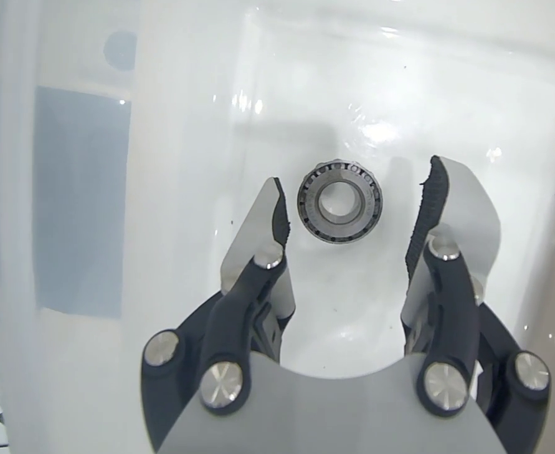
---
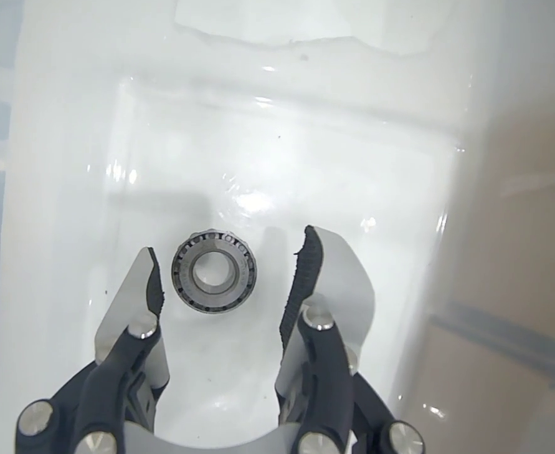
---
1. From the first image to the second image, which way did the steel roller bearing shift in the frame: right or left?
left
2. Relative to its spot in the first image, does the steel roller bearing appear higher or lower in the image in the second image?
lower
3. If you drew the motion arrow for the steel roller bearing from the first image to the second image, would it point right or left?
left
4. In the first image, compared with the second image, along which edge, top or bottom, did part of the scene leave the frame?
top
